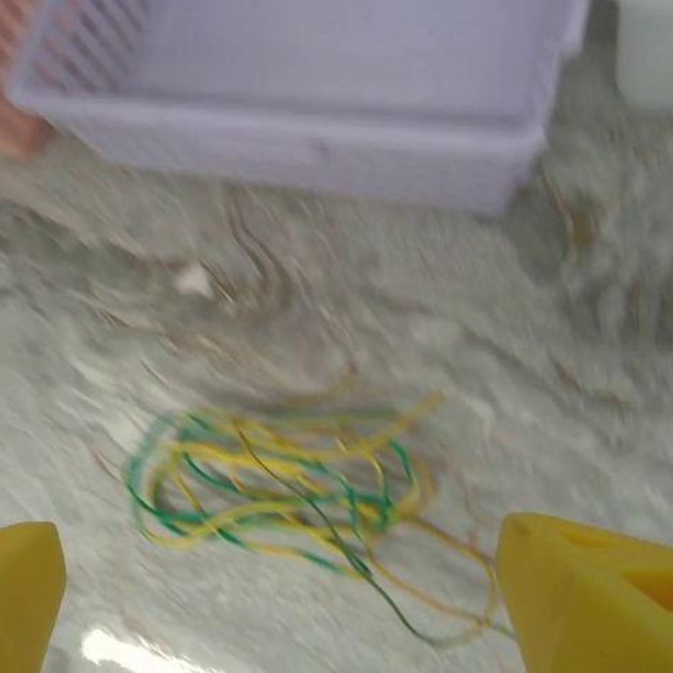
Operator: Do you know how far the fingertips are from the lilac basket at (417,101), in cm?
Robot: 27.3 cm.
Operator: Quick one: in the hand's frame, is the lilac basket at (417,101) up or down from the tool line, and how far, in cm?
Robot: Up 6.1 cm.
